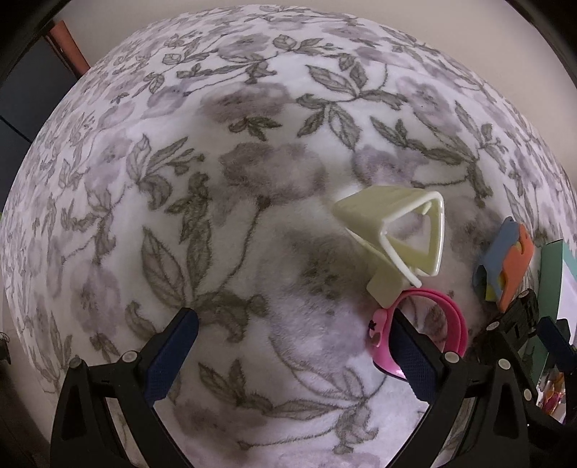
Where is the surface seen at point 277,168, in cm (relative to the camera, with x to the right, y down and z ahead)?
(-0.6, -4.8, 12.9)

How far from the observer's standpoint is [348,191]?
0.124 metres

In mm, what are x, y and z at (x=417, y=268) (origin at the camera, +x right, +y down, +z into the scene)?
(63, 10, 94)

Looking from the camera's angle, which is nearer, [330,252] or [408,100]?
[330,252]

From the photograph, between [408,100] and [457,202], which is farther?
[408,100]

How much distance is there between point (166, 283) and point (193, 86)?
0.178 m

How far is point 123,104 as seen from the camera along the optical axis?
0.526 ft

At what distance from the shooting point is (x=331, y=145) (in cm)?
13.1

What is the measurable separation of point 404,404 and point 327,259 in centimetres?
10.5

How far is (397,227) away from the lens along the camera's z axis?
0.118 m

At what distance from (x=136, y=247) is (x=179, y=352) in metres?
0.078

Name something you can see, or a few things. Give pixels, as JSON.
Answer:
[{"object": "pink band", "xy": [436, 317]}]

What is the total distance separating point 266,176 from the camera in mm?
128

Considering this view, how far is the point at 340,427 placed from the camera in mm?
95

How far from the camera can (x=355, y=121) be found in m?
0.135

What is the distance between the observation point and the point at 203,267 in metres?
0.118

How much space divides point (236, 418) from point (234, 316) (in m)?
0.065
